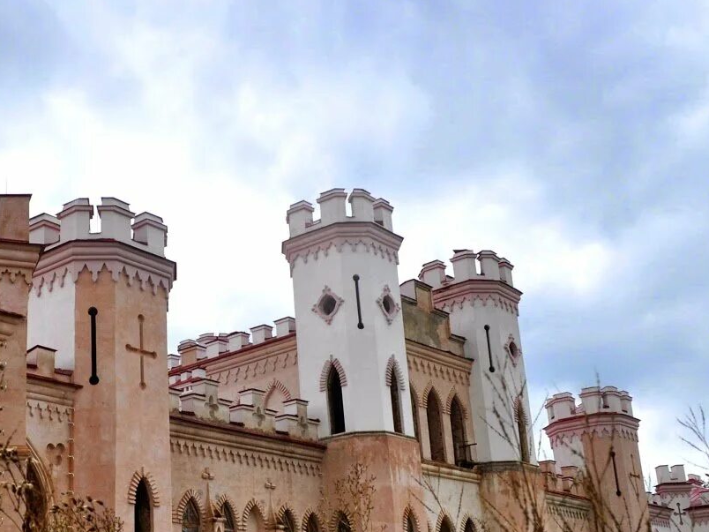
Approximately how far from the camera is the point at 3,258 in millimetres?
14808

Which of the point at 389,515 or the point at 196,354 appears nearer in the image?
the point at 389,515

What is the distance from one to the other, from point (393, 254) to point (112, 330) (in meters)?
9.58

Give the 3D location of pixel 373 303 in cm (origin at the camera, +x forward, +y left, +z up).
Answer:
(2504, -44, -95)

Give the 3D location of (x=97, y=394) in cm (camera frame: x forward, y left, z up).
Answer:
(1817, 479, -241)

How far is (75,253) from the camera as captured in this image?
1923 centimetres

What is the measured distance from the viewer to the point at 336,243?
83.5 ft

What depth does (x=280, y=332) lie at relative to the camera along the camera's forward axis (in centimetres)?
2747

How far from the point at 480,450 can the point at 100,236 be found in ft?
45.3

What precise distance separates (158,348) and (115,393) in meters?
1.54

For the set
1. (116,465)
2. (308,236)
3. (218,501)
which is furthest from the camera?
(308,236)

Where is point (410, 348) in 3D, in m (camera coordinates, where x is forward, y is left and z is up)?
(27.59, -1.49, -2.25)

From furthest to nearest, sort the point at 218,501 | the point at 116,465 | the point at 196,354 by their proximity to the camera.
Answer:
the point at 196,354 → the point at 218,501 → the point at 116,465

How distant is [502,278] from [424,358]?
4.43m

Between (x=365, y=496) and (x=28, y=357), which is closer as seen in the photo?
(x=28, y=357)

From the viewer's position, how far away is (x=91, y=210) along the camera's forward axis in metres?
19.8

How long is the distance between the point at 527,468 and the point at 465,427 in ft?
84.9

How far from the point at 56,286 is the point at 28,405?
3144 mm

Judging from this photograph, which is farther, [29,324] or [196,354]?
[196,354]

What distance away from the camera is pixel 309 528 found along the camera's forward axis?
2367cm

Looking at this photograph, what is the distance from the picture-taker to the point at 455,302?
30892 mm

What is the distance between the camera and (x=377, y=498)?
23329mm

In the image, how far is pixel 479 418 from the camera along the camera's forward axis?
2918 cm
